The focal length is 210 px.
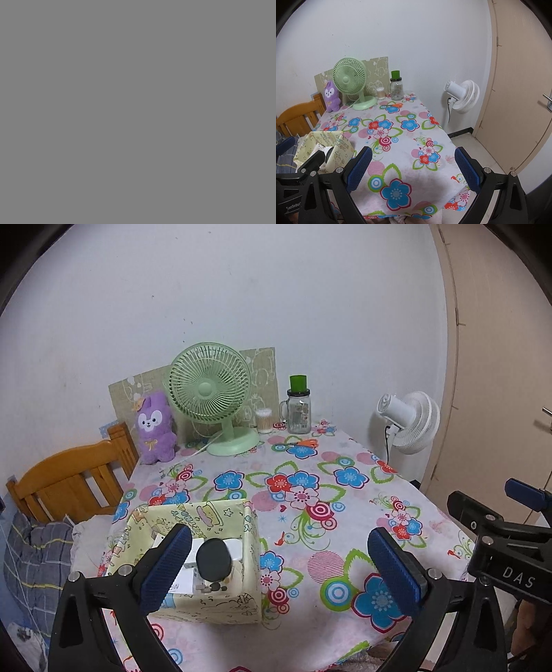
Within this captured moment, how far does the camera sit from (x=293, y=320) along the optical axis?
61.5 cm

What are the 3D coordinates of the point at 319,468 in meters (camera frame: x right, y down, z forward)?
(0.104, 0.008, 0.519)

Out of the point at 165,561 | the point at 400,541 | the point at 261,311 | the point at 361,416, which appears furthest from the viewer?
the point at 361,416

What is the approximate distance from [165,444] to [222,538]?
1.362 feet

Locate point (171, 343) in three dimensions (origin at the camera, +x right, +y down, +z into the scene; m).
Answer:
(-0.344, -0.392, 0.538)

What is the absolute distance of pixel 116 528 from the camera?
0.38 m

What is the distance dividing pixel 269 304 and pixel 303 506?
64.5 cm

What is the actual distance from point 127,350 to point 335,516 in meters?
0.77

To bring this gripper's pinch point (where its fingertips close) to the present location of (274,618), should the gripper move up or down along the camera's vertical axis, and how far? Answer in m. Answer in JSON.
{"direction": "down", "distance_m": 0.172}

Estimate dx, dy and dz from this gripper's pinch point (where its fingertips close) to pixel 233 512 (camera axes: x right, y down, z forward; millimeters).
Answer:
(-65, 34, 173)

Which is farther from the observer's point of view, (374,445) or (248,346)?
(374,445)

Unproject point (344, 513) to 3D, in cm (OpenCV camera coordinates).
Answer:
(12.7, 9.2, 38.8)

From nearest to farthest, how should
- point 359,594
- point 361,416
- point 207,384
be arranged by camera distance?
point 359,594 → point 207,384 → point 361,416

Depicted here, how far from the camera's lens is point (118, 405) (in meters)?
0.57

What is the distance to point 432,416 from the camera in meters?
0.66

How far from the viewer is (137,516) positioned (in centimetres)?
28.3

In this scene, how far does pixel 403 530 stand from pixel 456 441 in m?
1.10

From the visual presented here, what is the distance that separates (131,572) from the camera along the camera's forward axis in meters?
0.06

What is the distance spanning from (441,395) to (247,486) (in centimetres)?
128.5

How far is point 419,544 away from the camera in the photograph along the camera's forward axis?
29.7cm

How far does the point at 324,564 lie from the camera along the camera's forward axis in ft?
0.98

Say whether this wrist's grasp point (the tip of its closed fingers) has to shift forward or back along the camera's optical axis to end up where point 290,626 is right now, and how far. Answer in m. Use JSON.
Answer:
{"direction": "forward", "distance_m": 0.090}

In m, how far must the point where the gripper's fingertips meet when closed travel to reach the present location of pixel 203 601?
0.13

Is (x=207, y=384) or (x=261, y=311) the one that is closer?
(x=207, y=384)

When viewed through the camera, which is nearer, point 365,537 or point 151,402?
point 365,537

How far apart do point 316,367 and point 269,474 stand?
47.9 centimetres

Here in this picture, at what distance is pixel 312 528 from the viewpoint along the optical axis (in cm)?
36.8
